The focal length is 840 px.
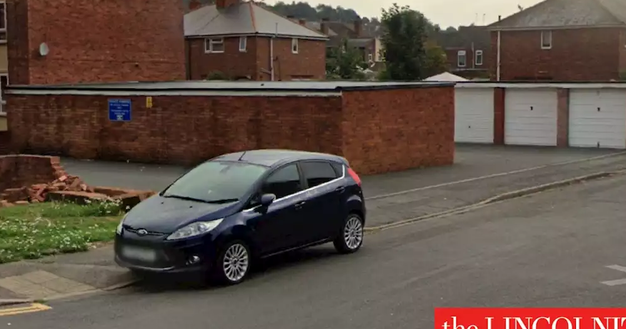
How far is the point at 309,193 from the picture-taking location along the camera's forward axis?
11.6 meters

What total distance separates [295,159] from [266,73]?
1740 inches

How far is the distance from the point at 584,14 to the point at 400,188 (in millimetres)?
32475

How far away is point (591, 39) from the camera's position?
47.8 m

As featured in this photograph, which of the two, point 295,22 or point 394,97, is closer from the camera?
point 394,97

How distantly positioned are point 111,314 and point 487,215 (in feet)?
31.5

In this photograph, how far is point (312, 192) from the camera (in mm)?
11715

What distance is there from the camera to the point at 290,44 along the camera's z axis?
57.5m

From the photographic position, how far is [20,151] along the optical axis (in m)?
29.1

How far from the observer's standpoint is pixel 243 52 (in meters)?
54.8

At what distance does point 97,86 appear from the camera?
28270mm

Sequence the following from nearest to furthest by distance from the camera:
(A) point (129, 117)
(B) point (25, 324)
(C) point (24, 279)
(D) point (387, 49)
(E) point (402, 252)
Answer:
(B) point (25, 324)
(C) point (24, 279)
(E) point (402, 252)
(A) point (129, 117)
(D) point (387, 49)

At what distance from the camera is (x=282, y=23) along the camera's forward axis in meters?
58.2

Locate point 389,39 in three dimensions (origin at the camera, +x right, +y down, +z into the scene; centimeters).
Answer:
(494, -807, 5453)

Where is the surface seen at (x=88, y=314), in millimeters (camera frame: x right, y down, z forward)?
(-2386, 1597, 8916)

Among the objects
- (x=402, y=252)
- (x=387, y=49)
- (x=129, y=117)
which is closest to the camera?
(x=402, y=252)

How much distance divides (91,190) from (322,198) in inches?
277

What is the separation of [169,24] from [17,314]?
1147 inches

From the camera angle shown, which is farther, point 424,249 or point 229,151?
point 229,151

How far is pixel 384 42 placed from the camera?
54.5 meters

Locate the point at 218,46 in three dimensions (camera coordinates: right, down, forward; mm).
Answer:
(-6289, -7845, 55795)

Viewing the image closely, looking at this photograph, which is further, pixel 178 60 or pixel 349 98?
pixel 178 60

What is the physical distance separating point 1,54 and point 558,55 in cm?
3095
